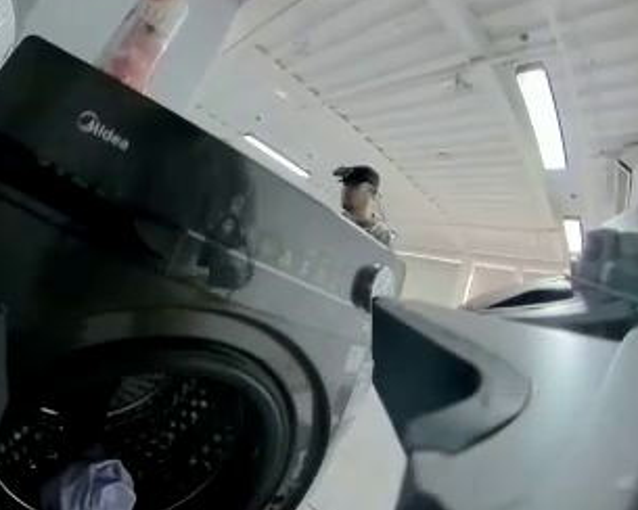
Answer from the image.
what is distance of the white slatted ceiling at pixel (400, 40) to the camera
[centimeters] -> about 201.9 cm
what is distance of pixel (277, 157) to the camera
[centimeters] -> about 428.1 cm
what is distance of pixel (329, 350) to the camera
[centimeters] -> about 41.3 cm
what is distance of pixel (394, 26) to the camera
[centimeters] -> about 189.4 cm
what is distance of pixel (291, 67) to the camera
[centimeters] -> about 256.6 cm
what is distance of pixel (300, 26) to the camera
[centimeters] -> about 202.3 cm
